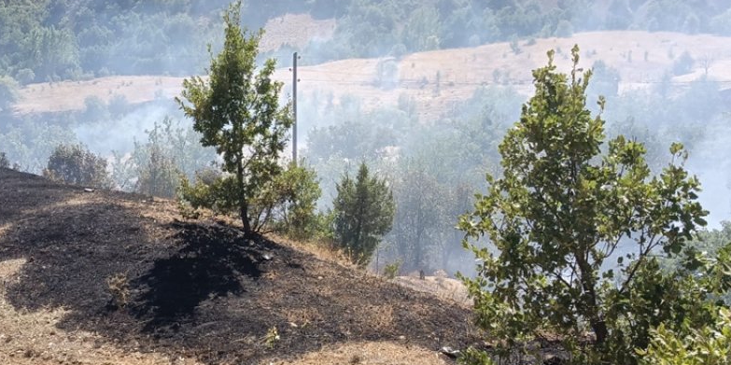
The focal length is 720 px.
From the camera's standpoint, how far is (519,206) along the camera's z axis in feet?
14.6

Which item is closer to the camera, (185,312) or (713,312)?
(713,312)

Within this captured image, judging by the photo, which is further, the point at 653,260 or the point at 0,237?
the point at 0,237

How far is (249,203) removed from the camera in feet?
37.4

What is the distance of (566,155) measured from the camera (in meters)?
4.45

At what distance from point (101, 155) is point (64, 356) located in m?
73.5

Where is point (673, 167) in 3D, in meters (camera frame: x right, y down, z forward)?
(1.73, -0.08, 4.16)

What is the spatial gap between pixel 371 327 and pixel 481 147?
208 feet

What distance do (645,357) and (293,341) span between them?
5.48 m

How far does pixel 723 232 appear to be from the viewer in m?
36.2

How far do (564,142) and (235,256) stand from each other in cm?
678

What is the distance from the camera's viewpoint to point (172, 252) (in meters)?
10.2

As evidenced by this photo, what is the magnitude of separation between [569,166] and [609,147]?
0.93 feet

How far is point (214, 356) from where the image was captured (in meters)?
7.76

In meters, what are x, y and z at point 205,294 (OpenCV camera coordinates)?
(-2.04, 1.43, 9.00)

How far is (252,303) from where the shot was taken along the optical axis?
8901 millimetres

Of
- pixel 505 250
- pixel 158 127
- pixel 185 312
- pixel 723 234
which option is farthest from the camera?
pixel 158 127

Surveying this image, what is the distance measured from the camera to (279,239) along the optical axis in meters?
12.2

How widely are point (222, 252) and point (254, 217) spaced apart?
4.84ft

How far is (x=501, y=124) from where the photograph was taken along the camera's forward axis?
246ft

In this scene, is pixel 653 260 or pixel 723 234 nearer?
pixel 653 260

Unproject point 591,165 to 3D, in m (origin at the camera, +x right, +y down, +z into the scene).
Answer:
(1.36, -0.10, 4.43)

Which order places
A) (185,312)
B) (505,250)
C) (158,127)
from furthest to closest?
(158,127)
(185,312)
(505,250)
